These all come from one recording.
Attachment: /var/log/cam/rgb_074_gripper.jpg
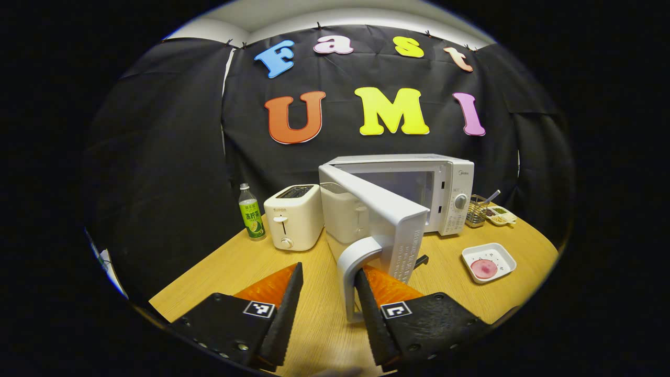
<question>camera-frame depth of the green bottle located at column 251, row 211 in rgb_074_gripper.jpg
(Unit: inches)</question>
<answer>It's 18 inches away.</answer>
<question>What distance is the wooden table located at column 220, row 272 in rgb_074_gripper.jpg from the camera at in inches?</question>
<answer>11 inches or so.</answer>
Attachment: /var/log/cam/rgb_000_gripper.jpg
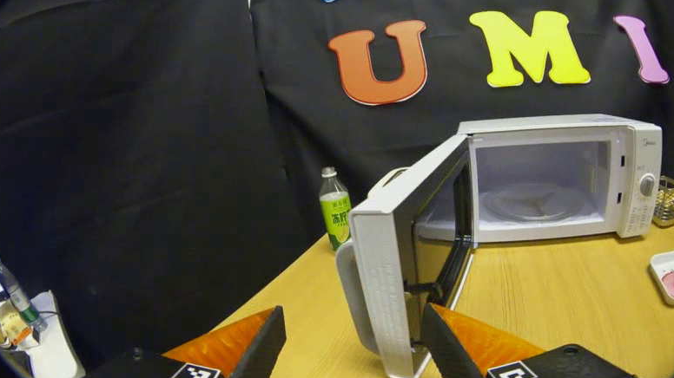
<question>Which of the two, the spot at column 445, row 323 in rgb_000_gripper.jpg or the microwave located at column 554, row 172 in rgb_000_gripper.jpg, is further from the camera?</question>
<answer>The microwave located at column 554, row 172 in rgb_000_gripper.jpg, it's more distant.</answer>
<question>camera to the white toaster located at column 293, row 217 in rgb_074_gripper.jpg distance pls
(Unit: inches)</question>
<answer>I'd say 15 inches.</answer>
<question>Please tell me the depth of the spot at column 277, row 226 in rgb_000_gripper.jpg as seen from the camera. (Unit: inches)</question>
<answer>35 inches or so.</answer>
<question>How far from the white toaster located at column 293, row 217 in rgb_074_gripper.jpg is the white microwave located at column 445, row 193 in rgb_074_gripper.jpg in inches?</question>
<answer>Roughly 15 inches in a straight line.</answer>
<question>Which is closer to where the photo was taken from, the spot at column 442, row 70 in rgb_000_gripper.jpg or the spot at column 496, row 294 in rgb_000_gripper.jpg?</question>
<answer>The spot at column 496, row 294 in rgb_000_gripper.jpg sits closer.</answer>
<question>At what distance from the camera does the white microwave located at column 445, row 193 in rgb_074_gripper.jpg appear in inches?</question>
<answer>Approximately 14 inches.</answer>
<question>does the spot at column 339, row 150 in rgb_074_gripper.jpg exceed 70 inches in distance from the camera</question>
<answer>nope</answer>
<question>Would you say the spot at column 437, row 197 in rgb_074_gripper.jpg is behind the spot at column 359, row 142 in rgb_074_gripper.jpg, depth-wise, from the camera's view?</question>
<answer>nope</answer>
